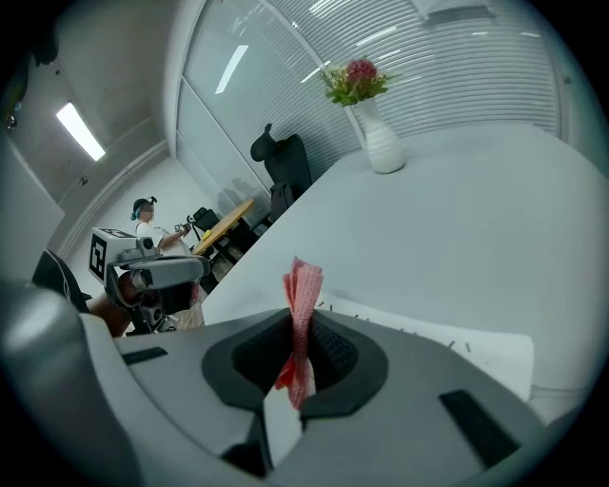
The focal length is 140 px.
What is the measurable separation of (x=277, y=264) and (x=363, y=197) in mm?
266

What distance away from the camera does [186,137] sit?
5.343 feet

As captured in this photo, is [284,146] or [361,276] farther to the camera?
[284,146]

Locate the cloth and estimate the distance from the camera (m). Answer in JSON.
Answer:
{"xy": [303, 295], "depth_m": 0.092}

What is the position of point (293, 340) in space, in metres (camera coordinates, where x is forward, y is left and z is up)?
(0.096, 0.005, -0.077)

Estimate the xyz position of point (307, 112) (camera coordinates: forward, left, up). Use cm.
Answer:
(72.1, -4.6, 78.8)

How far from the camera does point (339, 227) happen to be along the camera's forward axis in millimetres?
298

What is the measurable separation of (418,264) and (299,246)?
0.765 feet

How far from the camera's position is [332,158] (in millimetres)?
878

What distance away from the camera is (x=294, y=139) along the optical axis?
75.7 centimetres

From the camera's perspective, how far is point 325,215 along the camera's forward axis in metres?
0.367

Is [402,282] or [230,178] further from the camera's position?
[230,178]

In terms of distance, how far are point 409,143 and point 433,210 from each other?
0.489 metres

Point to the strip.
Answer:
(457, 347)

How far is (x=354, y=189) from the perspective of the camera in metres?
0.388

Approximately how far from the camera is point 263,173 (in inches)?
54.88

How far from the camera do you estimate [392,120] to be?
50.8 centimetres

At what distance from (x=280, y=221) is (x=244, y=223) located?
143.4 cm

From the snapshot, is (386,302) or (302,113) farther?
(302,113)
